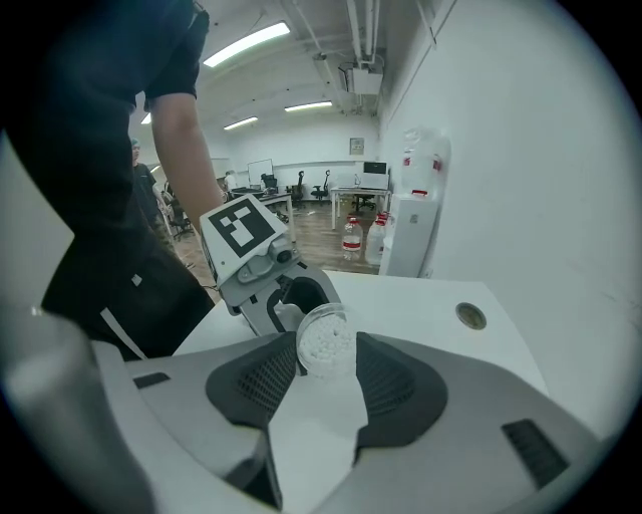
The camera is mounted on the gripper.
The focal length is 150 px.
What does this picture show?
A gripper's jaws are around a clear round container at a white table, with a person in dark clothes holding another device with a black-and-white marker, in an office-like room with desks, chairs and large water bottles.
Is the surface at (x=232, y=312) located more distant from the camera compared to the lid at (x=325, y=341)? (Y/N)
Y.
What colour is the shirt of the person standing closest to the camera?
Black
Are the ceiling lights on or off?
On
